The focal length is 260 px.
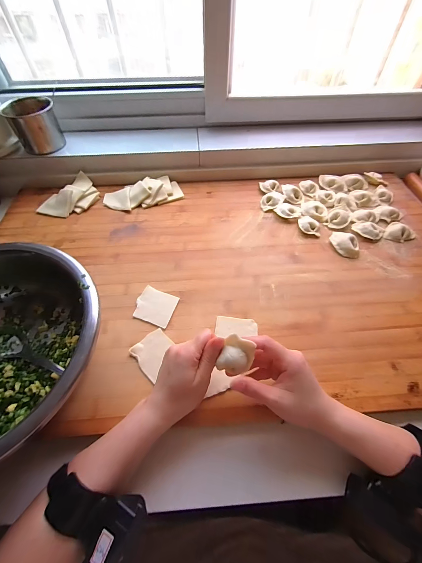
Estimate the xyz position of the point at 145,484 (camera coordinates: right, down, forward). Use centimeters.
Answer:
(-6.9, 21.3, 27.1)

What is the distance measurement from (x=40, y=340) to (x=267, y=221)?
433mm

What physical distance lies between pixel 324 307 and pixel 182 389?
248 millimetres

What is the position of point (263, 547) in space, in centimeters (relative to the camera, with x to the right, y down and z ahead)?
(9.9, 50.1, 48.4)

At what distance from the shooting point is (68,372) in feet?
0.85

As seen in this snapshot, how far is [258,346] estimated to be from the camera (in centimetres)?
28.3

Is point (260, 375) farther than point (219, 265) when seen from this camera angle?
No

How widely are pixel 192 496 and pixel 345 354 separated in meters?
0.26

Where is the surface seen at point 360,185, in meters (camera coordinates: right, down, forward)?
(0.329, -0.211, 0.564)

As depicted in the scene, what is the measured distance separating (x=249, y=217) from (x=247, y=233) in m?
0.05

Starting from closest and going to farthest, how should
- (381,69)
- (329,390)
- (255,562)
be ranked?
1. (329,390)
2. (255,562)
3. (381,69)

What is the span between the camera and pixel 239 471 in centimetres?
29.8

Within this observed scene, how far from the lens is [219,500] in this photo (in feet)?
0.93

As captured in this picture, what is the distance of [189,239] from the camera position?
1.569 feet

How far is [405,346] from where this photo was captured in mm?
363

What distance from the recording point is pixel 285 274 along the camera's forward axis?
0.43m

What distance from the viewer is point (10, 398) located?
29.8 centimetres

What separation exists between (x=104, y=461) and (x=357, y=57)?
3.275ft

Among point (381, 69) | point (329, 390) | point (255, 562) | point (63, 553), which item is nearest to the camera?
point (63, 553)

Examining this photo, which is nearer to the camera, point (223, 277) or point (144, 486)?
point (144, 486)

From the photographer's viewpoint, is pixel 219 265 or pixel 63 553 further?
pixel 219 265

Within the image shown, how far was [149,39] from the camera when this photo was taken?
0.62 metres

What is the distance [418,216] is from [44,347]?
2.317 ft
